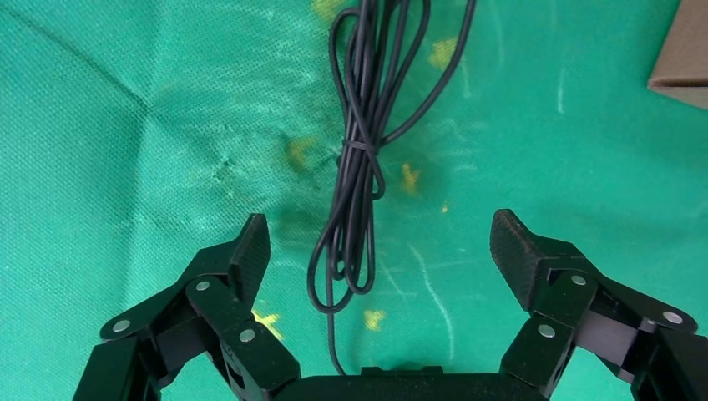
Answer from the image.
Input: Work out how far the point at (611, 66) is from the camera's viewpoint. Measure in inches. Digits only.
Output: 7.2
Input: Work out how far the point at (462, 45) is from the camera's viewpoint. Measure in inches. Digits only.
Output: 6.1
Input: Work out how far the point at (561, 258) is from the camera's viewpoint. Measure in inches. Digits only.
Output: 4.4
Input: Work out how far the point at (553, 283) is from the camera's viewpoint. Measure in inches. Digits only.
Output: 4.3
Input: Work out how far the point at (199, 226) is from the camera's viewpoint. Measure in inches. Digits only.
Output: 5.8
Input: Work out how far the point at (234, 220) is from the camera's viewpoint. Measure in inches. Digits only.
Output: 6.0
